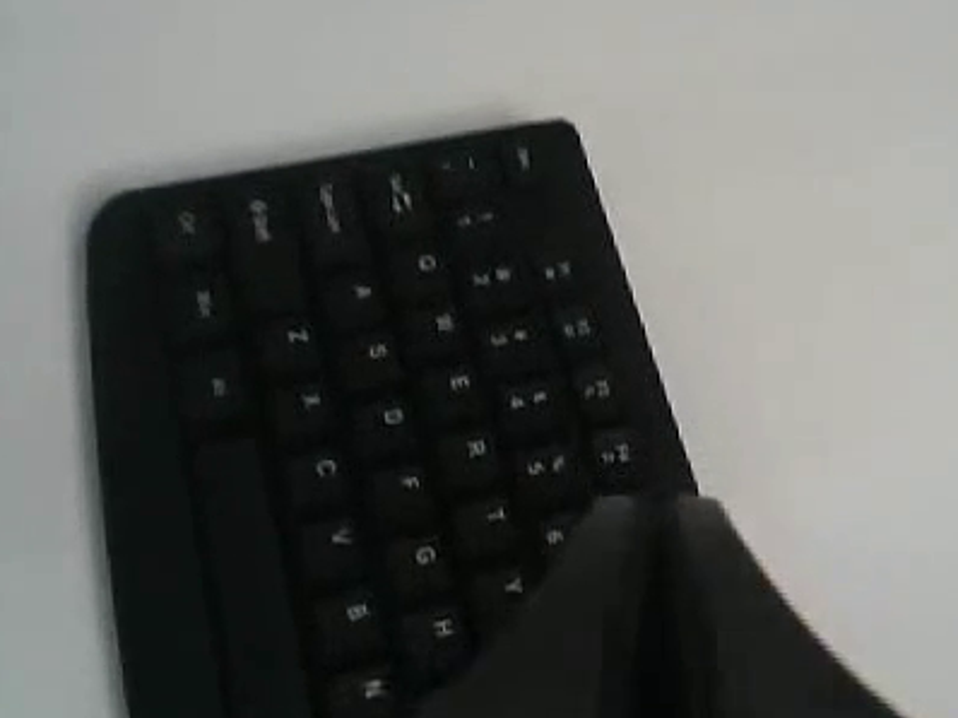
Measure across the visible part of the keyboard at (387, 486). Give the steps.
Real size ≈ 14.5 cm
Endpoints: (106, 534), (678, 437)
Size in the image = √((678 - 106)² + (534 - 437)²) = 580 px
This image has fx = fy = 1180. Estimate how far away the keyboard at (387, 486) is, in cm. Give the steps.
Depth = focal length · real size / size in the image = 1180 · 14.5 / 580 = 29.5 cm
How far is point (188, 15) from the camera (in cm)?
36.8
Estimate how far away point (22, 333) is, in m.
0.317
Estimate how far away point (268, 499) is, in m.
0.295
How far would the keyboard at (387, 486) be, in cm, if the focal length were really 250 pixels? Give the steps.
Depth = focal length · real size / size in the image = 250 · 14.5 / 580 = 6.2 cm
